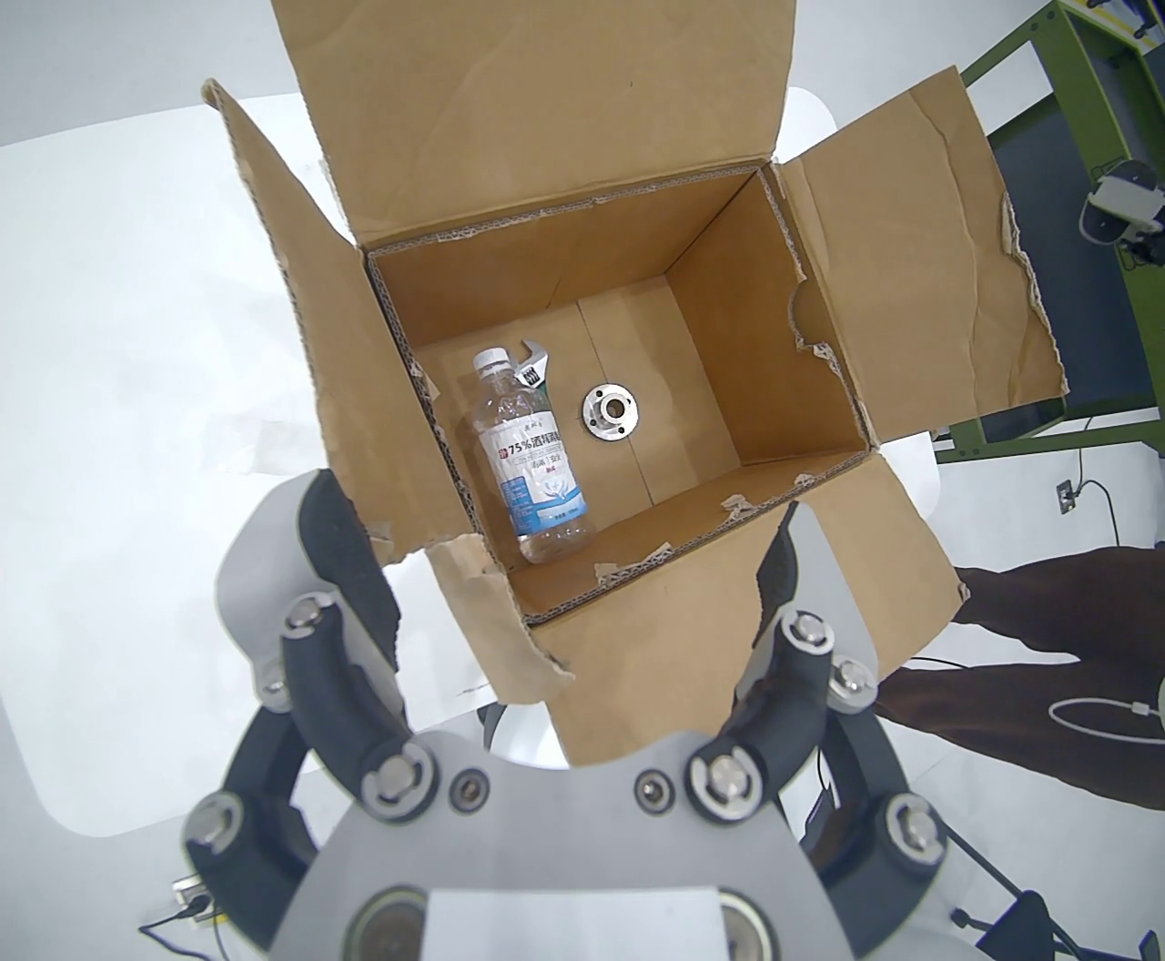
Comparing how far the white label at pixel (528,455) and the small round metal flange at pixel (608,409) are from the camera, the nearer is the white label.
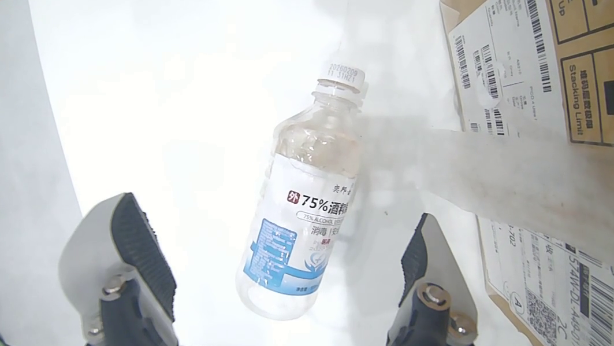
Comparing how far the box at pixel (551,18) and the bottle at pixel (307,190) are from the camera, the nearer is the box.
